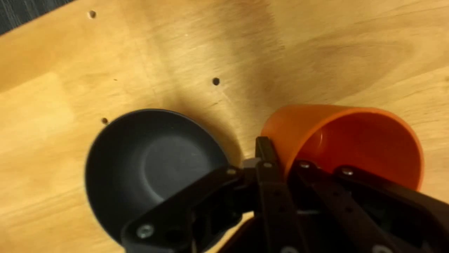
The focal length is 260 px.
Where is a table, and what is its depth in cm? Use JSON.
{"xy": [53, 115], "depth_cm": 35.4}
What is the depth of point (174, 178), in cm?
33.9
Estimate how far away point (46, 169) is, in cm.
36.9
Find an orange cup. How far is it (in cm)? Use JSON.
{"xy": [345, 142], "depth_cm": 19.8}
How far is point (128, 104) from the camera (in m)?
0.335
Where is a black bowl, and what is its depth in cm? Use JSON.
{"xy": [151, 165], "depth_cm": 33.9}
